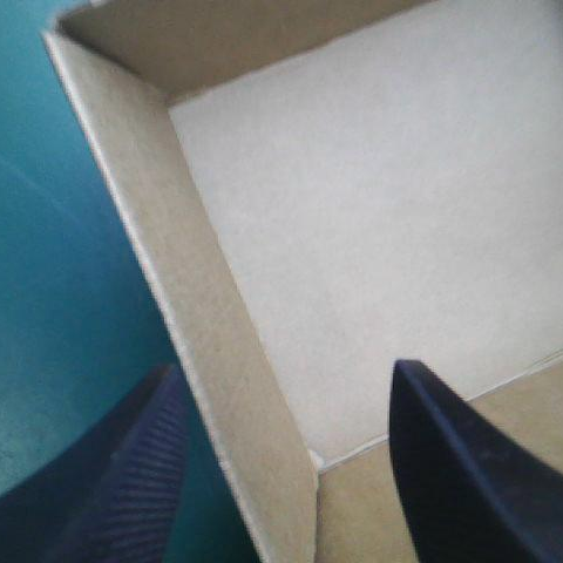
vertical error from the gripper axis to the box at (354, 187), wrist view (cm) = up by 0.7
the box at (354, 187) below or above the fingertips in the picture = above
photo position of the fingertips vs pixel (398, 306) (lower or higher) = lower
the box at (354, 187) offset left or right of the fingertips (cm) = right by 3.2
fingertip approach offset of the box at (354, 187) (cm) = 15.2
